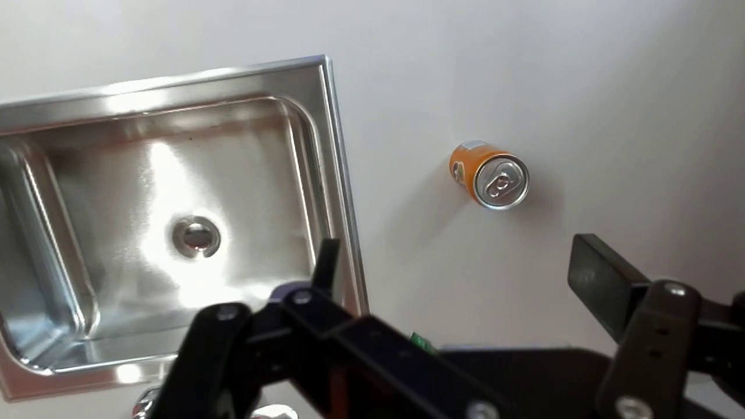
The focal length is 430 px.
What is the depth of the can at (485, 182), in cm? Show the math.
Real size: about 5.2 cm
Opposite edges: (477, 201), (500, 149)
Size in the image = sqrt((500 - 477)^2 + (201 - 149)^2) = 57 px
Depth = focal length * real size / size in the image = 430 * 5.2 / 57 = 39.2 cm
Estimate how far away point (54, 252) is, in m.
0.570
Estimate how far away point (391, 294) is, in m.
0.531
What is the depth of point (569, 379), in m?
0.087
